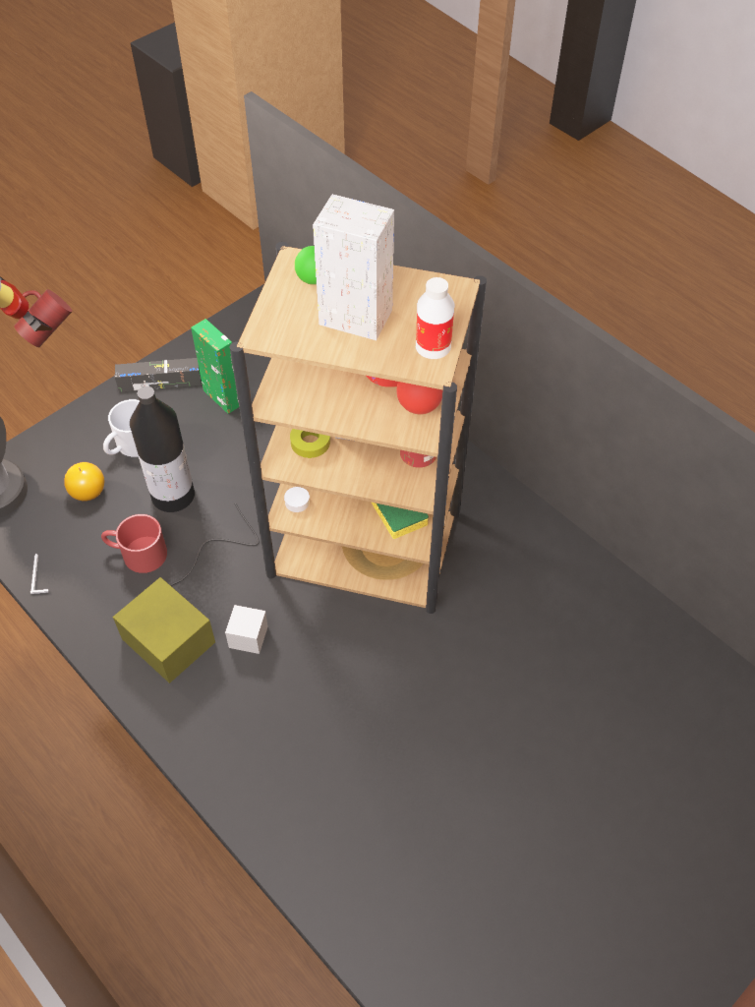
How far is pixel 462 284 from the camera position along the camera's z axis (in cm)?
158.7

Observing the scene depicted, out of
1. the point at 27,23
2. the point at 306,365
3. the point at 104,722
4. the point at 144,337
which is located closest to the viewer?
the point at 306,365

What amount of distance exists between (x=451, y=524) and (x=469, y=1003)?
34.14 inches

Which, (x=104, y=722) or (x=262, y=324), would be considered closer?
(x=262, y=324)

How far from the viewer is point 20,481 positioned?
6.906ft

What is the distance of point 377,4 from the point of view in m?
4.499

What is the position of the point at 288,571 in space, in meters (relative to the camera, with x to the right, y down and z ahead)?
(-0.171, 0.131, 2.013)

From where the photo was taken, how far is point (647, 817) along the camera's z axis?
5.732 feet

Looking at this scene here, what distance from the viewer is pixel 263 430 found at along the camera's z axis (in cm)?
222.8

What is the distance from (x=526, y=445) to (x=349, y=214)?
2.584ft

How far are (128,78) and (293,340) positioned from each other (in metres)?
3.157

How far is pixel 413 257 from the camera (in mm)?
1979

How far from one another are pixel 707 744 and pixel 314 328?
0.990m

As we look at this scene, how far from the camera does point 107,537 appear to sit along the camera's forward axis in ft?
6.789

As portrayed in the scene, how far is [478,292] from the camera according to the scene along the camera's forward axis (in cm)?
160.1

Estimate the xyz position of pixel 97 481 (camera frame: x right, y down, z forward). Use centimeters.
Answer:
(-55.5, -4.4, 208.3)

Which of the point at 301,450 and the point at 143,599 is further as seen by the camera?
the point at 143,599
